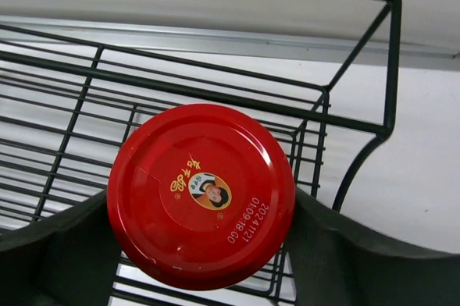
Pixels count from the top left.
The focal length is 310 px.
Tell me the gap between the fingertips and the red lid. I need it in centimeters.
4
Tell me the gap between the fingertips and the rack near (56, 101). I need it in centimeters.
35
